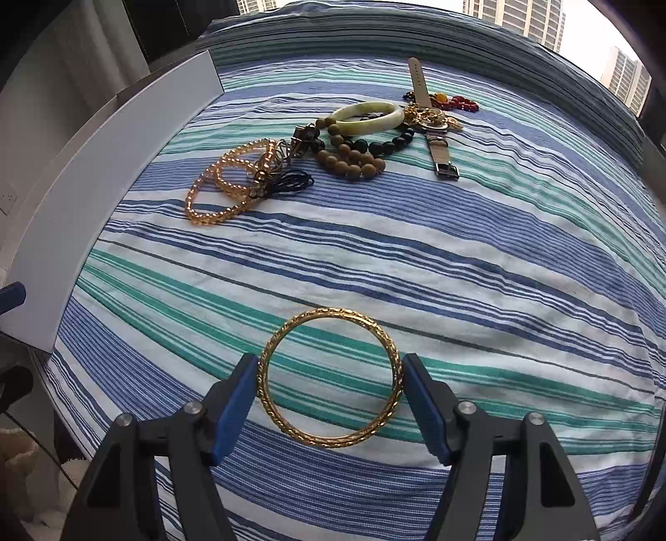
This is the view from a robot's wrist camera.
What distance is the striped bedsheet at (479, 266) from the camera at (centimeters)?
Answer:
The striped bedsheet at (479, 266) sits about 14.6 centimeters away.
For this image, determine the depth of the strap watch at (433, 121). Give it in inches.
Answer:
The strap watch at (433, 121) sits about 8.1 inches away.
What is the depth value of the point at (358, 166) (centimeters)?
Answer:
Depth: 18.4 centimeters.
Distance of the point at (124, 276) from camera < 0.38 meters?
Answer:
yes
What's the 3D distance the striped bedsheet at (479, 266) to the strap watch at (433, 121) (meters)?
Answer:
Looks like 0.167 meters.
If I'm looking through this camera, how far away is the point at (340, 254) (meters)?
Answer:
Close to 0.159 meters.
